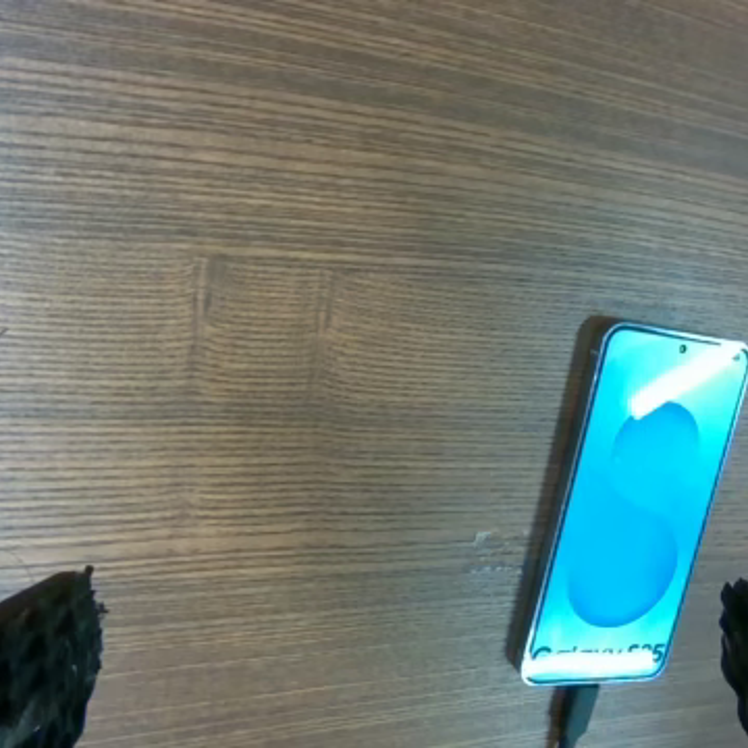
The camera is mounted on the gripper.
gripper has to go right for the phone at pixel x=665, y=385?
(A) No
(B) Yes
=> B
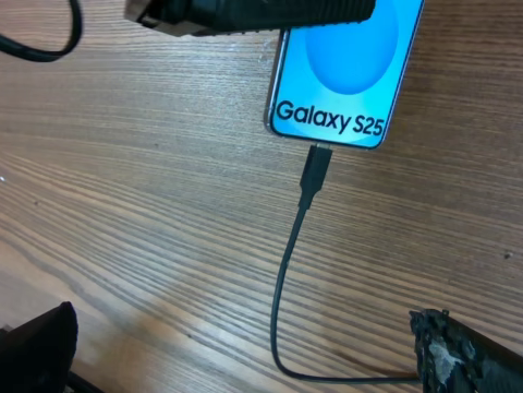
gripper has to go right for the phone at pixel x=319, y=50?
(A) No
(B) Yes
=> B
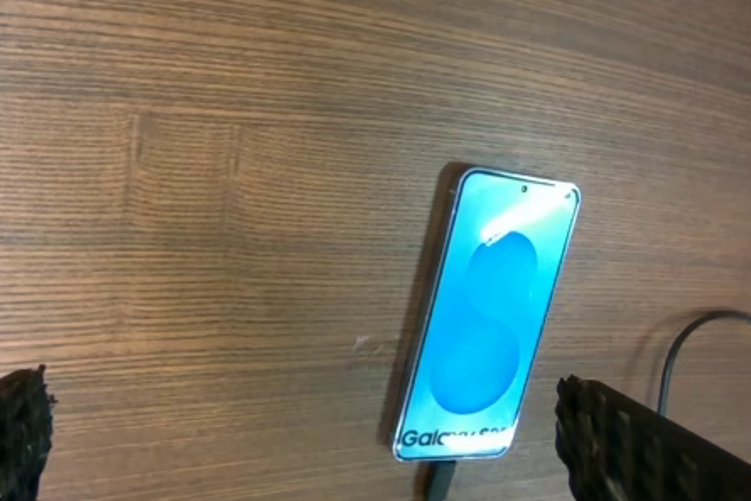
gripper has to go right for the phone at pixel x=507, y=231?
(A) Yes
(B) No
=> A
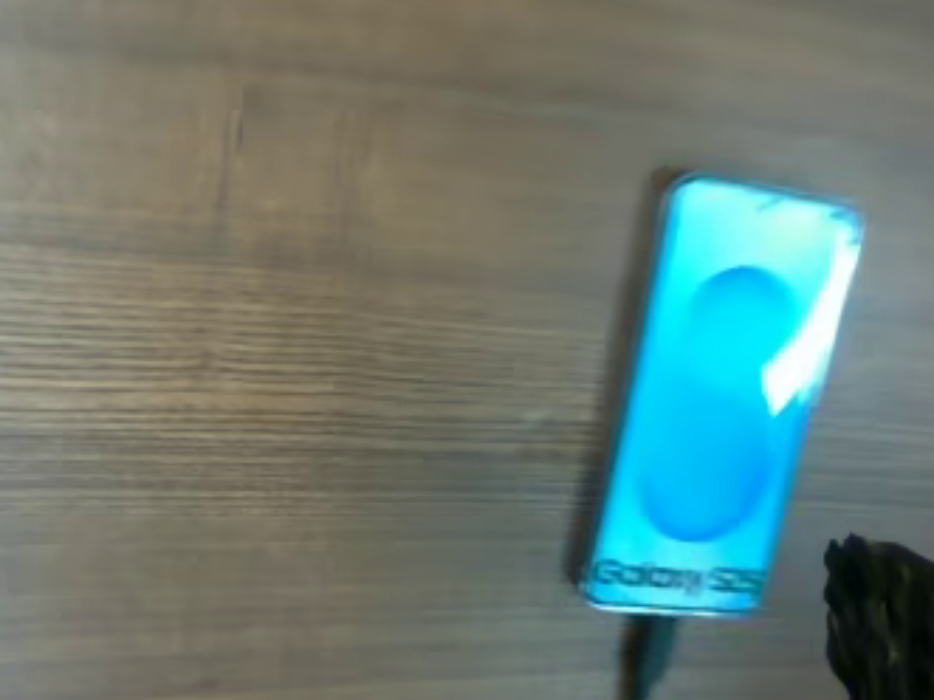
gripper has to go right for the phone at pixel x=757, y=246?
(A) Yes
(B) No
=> A
